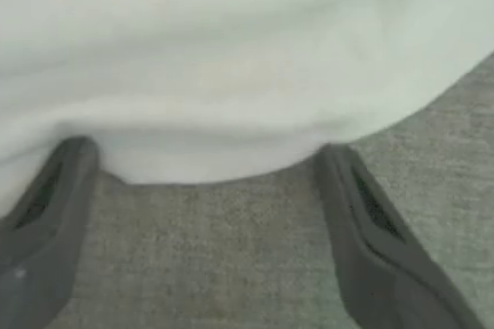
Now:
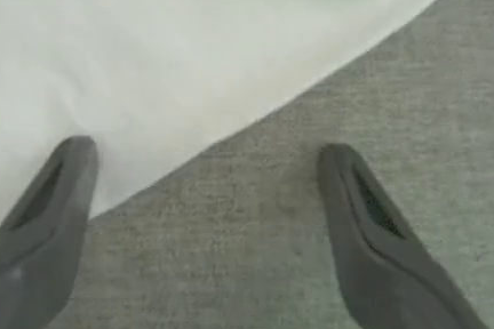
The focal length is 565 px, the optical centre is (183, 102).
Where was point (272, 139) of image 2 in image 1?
hidden
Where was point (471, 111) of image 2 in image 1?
out of view
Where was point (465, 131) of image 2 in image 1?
out of view
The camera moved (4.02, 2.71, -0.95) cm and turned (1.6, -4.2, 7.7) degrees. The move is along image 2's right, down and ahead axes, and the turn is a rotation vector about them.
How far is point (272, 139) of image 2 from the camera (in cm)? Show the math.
Match in image 1: hidden, so can't triangulate
Estimated depth ≈ 10.3 cm
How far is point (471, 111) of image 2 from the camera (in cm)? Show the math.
Match in image 1: out of view, so can't triangulate
Estimated depth ≈ 10.4 cm
